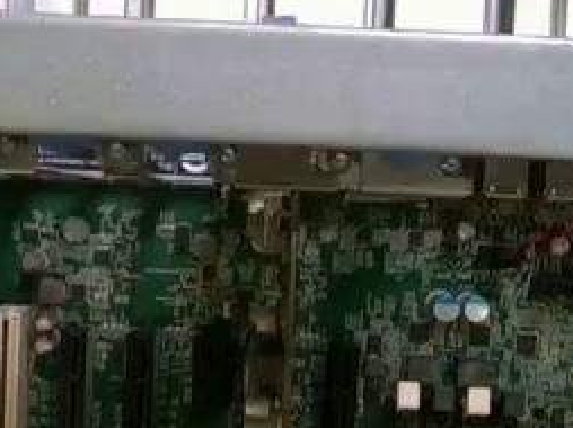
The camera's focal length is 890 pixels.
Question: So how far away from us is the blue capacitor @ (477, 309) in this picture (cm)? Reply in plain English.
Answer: In camera coordinates, the blue capacitor @ (477, 309) has a depth of 26.4 cm.

